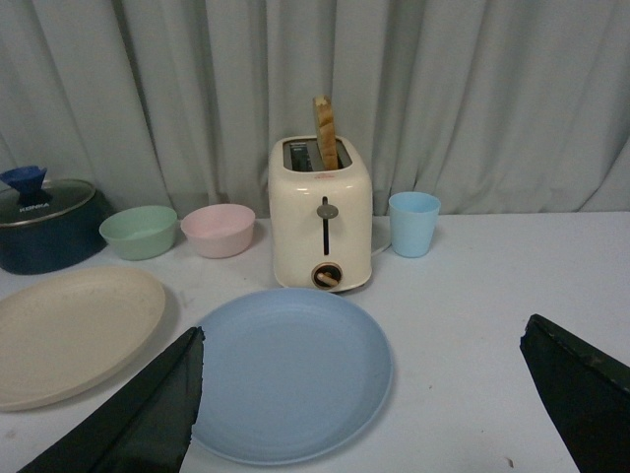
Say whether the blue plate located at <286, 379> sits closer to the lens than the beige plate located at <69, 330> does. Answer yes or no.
yes
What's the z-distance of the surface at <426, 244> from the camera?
around 59.9 centimeters
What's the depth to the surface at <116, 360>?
around 40.4 centimeters
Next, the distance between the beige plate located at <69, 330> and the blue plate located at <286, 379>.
around 28.1 centimeters
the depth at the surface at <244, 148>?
around 63.7 centimeters
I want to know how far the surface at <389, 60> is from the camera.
around 57.1 centimeters
